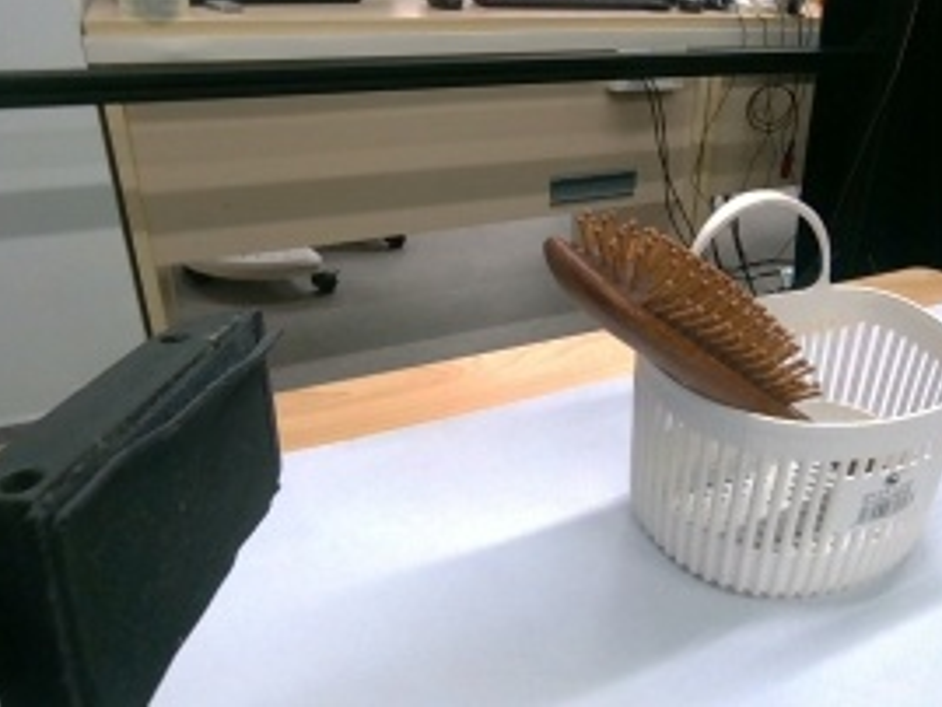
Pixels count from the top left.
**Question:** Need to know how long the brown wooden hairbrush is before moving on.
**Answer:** 109mm.

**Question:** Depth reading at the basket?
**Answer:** 311mm.

